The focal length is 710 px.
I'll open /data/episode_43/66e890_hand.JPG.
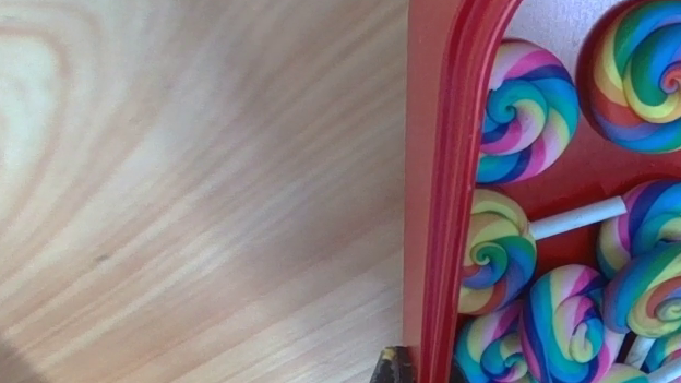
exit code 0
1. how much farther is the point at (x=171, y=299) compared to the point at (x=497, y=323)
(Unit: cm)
3.2
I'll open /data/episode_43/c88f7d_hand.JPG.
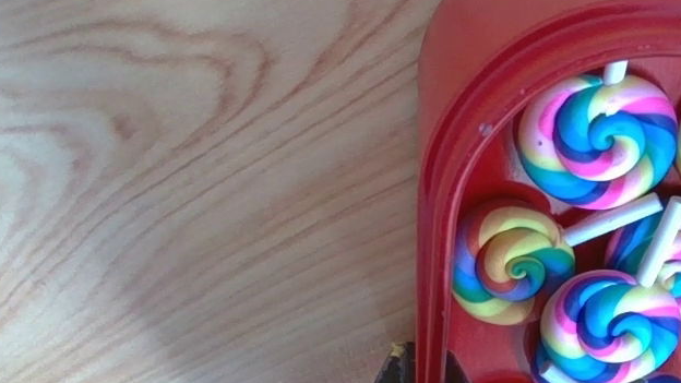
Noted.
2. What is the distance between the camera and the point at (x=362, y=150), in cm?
13.5
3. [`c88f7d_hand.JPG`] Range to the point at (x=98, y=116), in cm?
12.8
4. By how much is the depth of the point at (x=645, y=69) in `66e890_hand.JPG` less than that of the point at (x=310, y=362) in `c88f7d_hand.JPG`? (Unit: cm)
2.4
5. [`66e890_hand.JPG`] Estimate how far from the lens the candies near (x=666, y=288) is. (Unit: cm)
13.7
